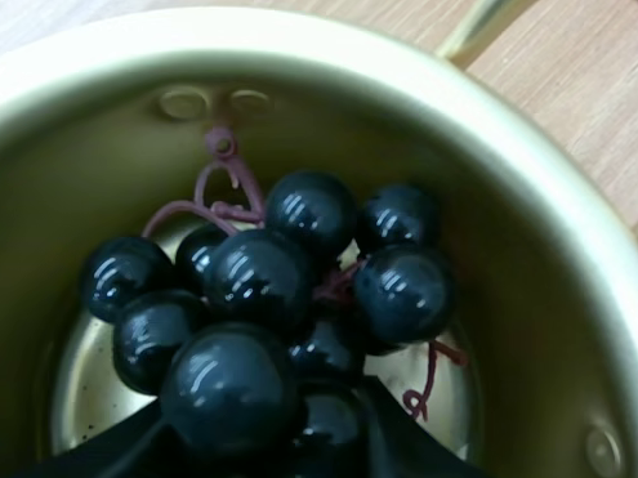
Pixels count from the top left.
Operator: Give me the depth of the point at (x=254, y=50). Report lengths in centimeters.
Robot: Somewhere near 9.1cm.
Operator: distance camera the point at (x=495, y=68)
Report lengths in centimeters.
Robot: The camera is 16.4cm from the point at (x=495, y=68).
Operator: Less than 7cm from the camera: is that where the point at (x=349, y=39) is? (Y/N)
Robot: N
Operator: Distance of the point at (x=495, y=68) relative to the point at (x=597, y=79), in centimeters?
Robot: 3.4cm
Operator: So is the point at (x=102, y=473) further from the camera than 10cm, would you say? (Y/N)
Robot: N
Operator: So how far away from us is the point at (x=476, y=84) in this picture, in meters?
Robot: Maybe 0.086m.
